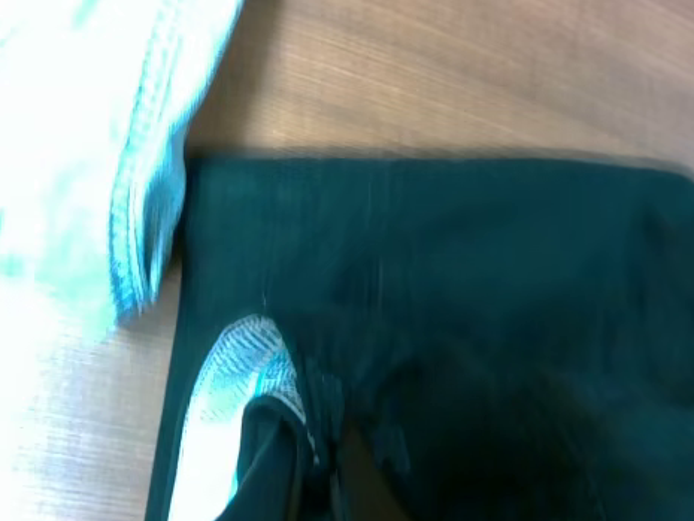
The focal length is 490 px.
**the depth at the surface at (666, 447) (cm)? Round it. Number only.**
26

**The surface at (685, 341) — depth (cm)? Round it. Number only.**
27

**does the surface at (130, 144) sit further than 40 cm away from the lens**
no

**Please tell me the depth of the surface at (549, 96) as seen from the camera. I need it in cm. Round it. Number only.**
27

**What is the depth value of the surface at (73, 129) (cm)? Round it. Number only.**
17

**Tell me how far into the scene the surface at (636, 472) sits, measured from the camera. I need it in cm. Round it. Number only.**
25

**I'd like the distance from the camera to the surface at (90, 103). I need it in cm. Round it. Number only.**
17

